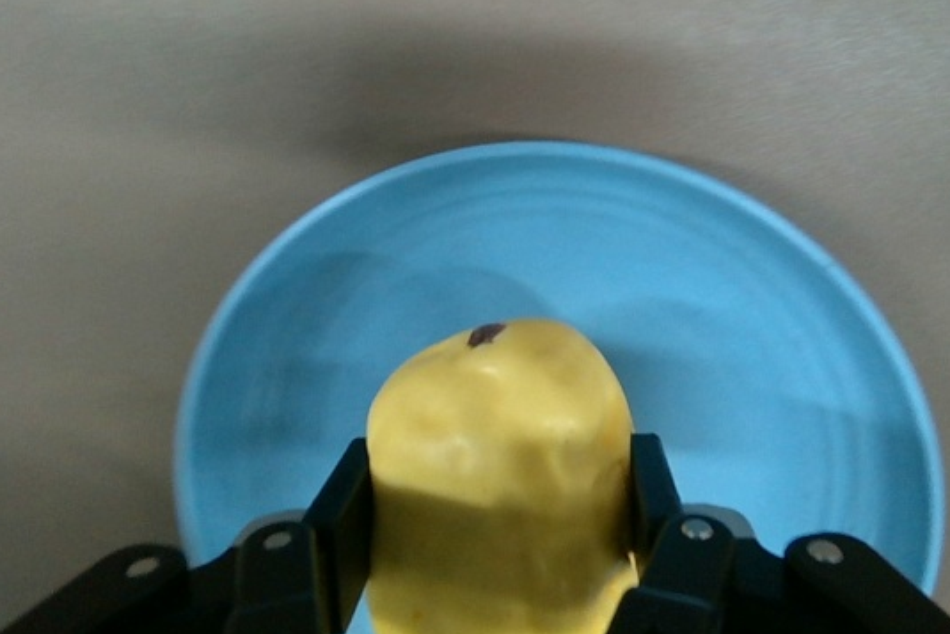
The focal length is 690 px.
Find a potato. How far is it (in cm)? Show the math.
Pixel: (498, 485)
Opposite edges: (373, 481), (627, 481)
Size in the image = 627 − 373 = 254 px
Physical size ≈ 4.9 cm
Distance from the camera = focal length × physical size ÷ size in the image = 690 × 4.9 ÷ 254 = 13.3 cm
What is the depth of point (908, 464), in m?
0.168
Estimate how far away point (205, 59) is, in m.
0.186
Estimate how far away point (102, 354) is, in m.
0.207
